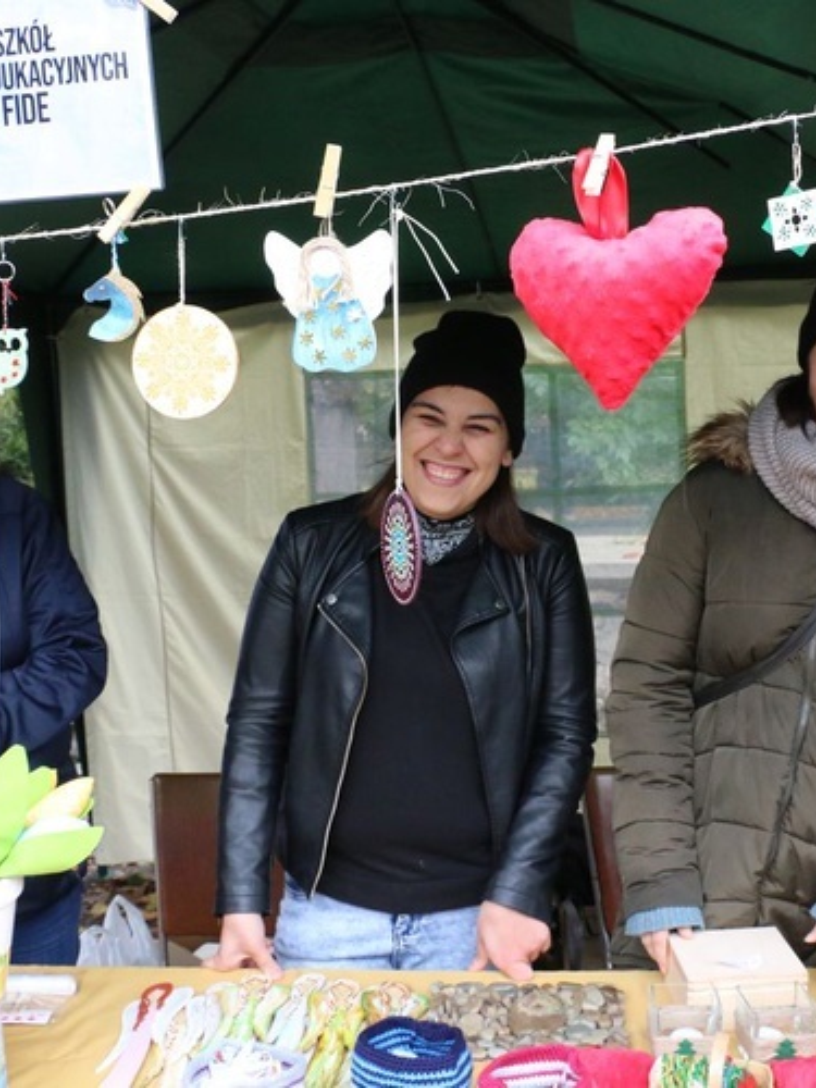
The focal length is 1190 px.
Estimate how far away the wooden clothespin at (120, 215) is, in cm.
143.3
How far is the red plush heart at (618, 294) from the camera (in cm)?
129.7
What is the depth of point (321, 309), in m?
1.456
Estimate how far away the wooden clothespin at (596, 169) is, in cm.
127.6
